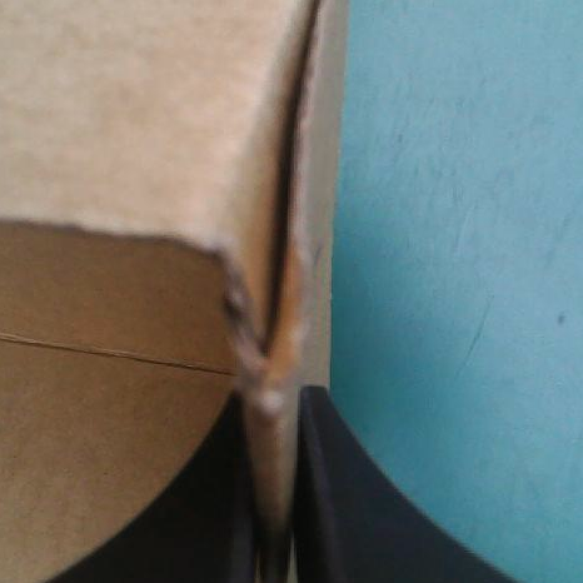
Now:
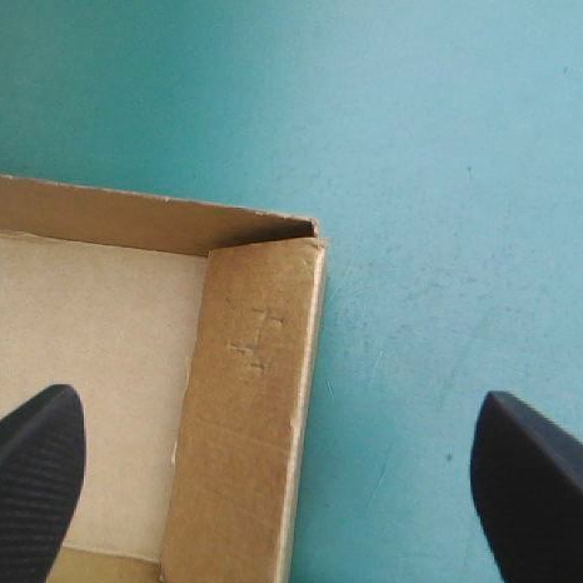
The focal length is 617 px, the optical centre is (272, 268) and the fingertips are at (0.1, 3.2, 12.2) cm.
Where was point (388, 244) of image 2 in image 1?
[481, 75]
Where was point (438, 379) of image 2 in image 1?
[547, 230]
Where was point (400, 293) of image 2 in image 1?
[498, 132]
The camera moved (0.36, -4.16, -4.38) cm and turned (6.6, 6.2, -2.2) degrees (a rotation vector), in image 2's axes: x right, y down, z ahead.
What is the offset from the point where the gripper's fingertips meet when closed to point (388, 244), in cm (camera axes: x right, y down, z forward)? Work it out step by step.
In image 1: (481, 75)
Lens distortion: small
With the camera's turn undone = (481, 75) rotated by (-6.6, -6.2, 2.2) degrees = (410, 162)
Parallax in y = 162 − 244 = -82 px
Pixels from centre = 162 − 268 = -106 px
Depth = (focal length × move down − pixels from centre × move ahead) / parallax = (617 × (-4.16) − (-106) × (-4.38)) / (-82) = (-2566.72 − 464.28) / (-82) = -3031 / (-82) = 37.0 cm
Right of the camera = (x − centre x) × depth / focal length = (388 − 272) × 37.0 / 617 = 7.0 cm
Down from the camera = (y − centre y) × depth / focal length = (244 − 268) × 37.0 / 617 = -1.4 cm
From the fingertips = (right, down, depth) − fingertips = (7.0, -1.4, 37.0) − (0.1, 3.2, 12.2) = (6.9, -4.6, 24.8) cm
Between the fingers? no
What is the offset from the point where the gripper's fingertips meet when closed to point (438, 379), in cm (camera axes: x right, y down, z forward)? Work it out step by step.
In image 1: (547, 230)
Lens distortion: small
With the camera's turn undone = (547, 230) rotated by (-6.6, -6.2, 2.2) degrees = (470, 310)
Parallax in y = 310 − 379 = -69 px
Pixels from centre = 310 − 268 = 42 px
Depth = (focal length × move down − pixels from centre × move ahead) / parallax = (617 × (-4.16) − 42 × (-4.38)) / (-69) = (-2566.72 − (-183.96)) / (-69) = -2382.76 / (-69) = 34.5 cm
Right of the camera = (x − centre x) × depth / focal length = (438 − 272) × 34.5 / 617 = 9.3 cm
Down from the camera = (y − centre y) × depth / focal length = (379 − 268) × 34.5 / 617 = 6.2 cm
From the fingertips = (right, down, depth) − fingertips = (9.3, 6.2, 34.5) − (0.1, 3.2, 12.2) = (9.2, 3.0, 22.3) cm
Between the fingers? no
